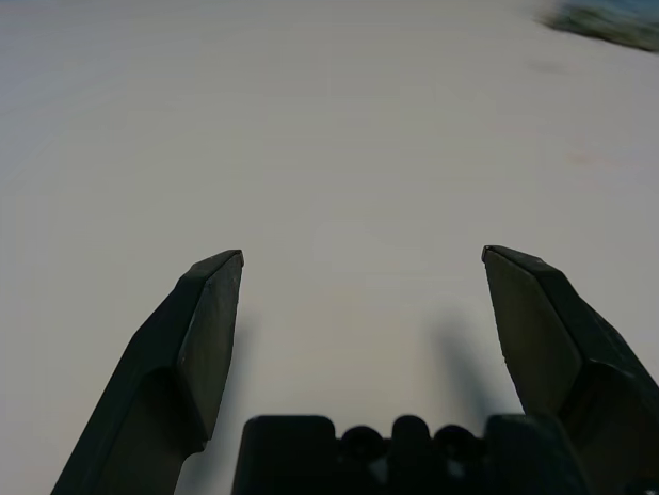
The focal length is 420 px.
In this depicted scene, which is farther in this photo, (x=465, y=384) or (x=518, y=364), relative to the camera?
(x=465, y=384)

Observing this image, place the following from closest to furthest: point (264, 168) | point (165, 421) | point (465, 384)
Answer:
point (165, 421), point (465, 384), point (264, 168)

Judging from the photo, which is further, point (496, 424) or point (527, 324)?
point (527, 324)

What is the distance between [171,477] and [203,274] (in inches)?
1.70

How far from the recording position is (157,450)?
0.078m

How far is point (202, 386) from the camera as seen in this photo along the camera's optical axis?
90mm

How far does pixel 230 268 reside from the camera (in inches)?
4.57

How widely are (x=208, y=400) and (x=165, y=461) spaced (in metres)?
0.015

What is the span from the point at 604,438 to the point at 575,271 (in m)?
0.119

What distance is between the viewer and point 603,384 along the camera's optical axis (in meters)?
0.076

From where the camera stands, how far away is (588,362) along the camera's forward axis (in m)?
0.075

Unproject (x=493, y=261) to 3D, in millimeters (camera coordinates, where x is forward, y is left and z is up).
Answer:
(123, -48, -4)

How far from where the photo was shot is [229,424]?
0.478 feet

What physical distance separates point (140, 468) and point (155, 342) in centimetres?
2.2

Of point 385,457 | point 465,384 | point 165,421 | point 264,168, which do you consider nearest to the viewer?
point 385,457

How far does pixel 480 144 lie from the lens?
0.244m

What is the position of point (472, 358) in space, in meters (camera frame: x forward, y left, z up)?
(0.157, -0.054, -0.042)

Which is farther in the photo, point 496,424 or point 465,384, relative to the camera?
point 465,384

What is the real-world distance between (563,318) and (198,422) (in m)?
0.078

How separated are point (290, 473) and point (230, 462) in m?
0.094

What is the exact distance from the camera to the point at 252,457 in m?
0.059

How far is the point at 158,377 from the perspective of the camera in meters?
0.078

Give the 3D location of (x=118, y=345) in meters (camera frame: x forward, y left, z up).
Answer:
(0.165, 0.082, -0.038)
